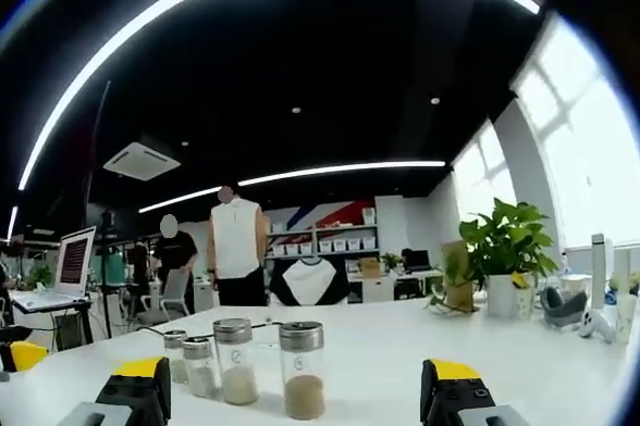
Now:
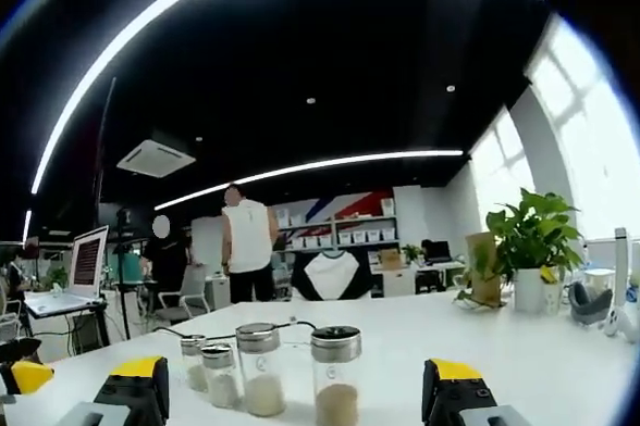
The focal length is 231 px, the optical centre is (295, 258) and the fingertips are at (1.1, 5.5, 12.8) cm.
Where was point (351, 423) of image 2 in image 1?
[318, 411]
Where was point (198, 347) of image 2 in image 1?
[179, 340]
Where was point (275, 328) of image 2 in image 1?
[249, 324]
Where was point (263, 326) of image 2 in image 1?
[239, 321]
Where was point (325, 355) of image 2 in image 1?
[290, 344]
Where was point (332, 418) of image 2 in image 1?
[300, 406]
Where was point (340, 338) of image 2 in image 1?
[303, 330]
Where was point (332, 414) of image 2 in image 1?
[300, 402]
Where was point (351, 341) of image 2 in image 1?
[313, 332]
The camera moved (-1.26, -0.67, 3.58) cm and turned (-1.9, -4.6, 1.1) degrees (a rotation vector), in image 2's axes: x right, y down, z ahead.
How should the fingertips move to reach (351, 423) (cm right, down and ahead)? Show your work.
Same point in image 1: (318, 411)
Lens distortion: too large to triangulate
Depth by eye ≈ 21.0 cm
Right of the camera ≈ 6.4 cm
Down from the camera ≈ 19.1 cm
Offset = (right, down, depth) - fingertips = (6.4, 19.1, 21.0) - (1.1, 5.5, 12.8) = (5.3, 13.6, 8.2) cm
Between the fingers? no
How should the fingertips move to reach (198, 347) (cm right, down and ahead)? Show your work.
Same point in image 1: (179, 340)
Lens distortion: too large to triangulate
Depth by eye ≈ 31.5 cm
Right of the camera ≈ -15.1 cm
Down from the camera ≈ 13.8 cm
Offset = (right, down, depth) - fingertips = (-15.1, 13.8, 31.5) - (1.1, 5.5, 12.8) = (-16.2, 8.3, 18.7) cm
Between the fingers? no
